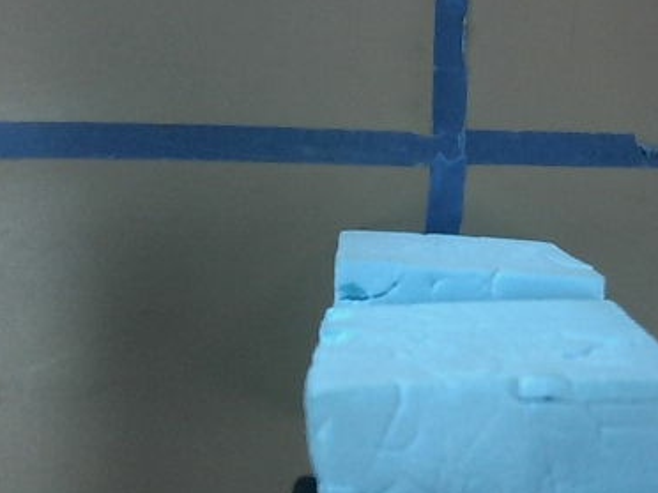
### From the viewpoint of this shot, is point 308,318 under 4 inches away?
no

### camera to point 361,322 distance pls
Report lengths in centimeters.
roughly 15.7 centimeters

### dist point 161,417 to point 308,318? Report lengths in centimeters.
roughly 5.0 centimeters

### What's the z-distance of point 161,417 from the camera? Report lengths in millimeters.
roughly 243 millimeters

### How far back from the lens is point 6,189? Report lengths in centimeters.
roughly 23.5 centimeters

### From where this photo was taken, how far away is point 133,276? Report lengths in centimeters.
roughly 23.7 centimeters

